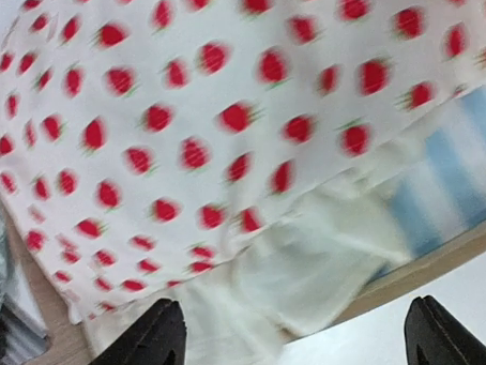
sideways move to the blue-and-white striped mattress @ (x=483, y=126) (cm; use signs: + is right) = 8.9
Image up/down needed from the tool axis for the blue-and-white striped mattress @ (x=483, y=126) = up
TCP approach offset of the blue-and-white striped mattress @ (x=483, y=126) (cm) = 8.2
